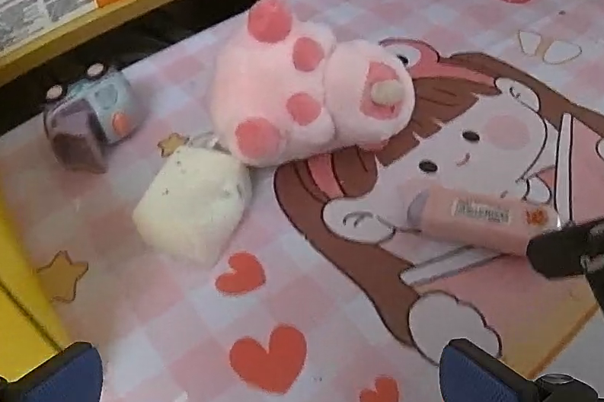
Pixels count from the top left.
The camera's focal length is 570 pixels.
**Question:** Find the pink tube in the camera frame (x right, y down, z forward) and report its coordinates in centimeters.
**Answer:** [10.0, 0.4, 25.6]

